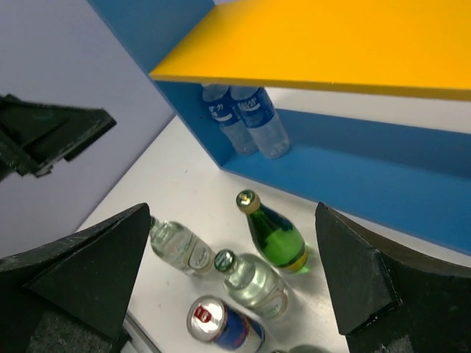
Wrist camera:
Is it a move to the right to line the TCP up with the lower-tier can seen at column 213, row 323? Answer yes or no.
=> No
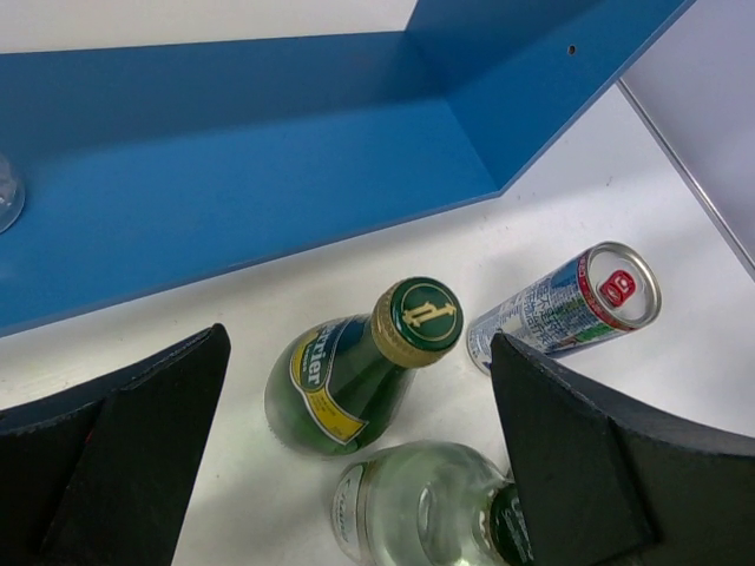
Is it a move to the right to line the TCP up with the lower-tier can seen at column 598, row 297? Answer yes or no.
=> Yes
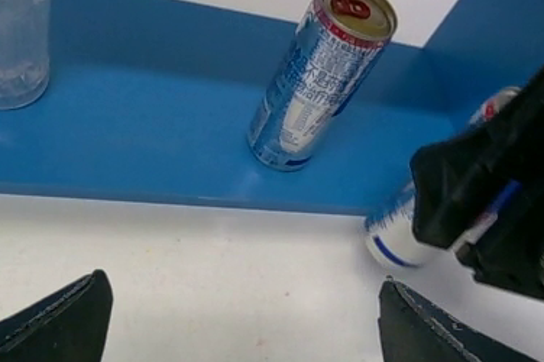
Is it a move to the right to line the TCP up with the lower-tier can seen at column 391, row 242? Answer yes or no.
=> Yes
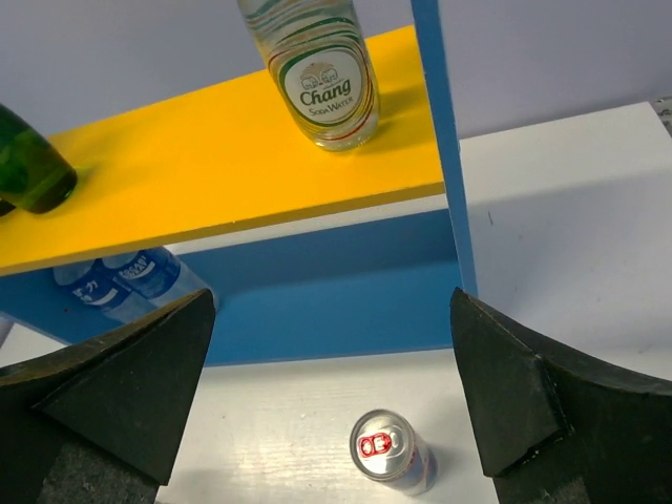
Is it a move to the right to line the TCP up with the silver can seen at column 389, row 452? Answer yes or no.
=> Yes
